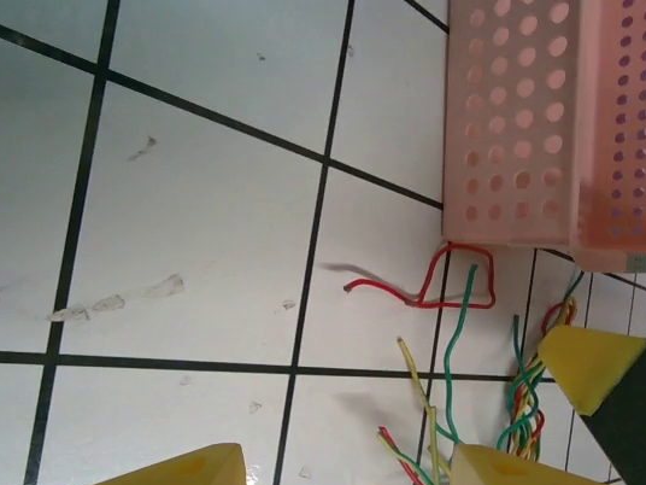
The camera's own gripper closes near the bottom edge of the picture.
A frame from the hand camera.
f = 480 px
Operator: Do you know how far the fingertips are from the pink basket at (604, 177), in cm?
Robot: 38
